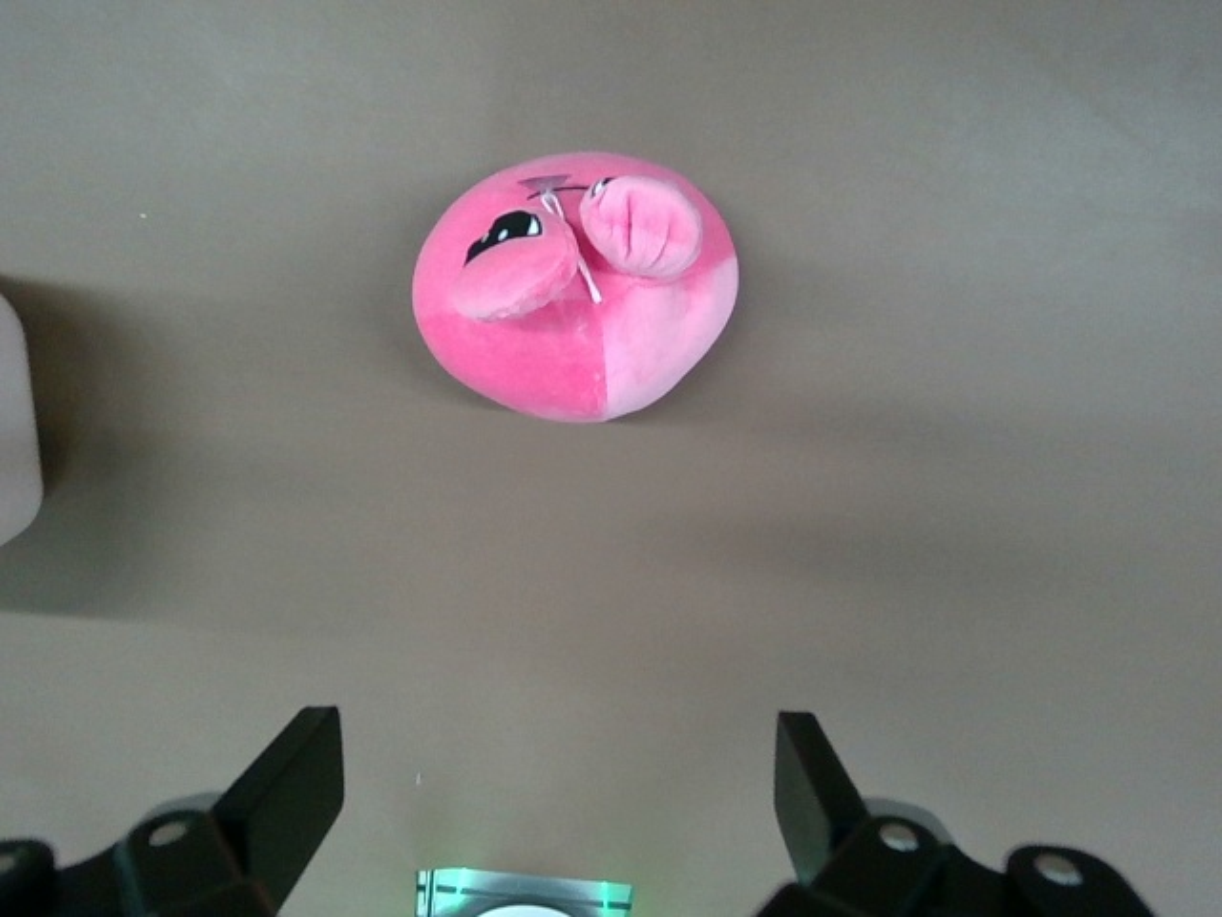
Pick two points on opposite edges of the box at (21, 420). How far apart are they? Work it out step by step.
Real size ≈ 14.3 cm
Endpoints: (21, 325), (21, 532)
Apparent size = 532 - 325 = 207 px
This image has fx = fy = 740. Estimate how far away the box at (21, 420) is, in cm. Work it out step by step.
Depth = focal length · real size / apparent size = 740 · 14.3 / 207 = 51.1 cm
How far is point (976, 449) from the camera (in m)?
0.538
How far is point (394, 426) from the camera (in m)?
0.528
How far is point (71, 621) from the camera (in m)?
0.573
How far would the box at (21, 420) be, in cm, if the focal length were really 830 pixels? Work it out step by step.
Depth = focal length · real size / apparent size = 830 · 14.3 / 207 = 57.3 cm
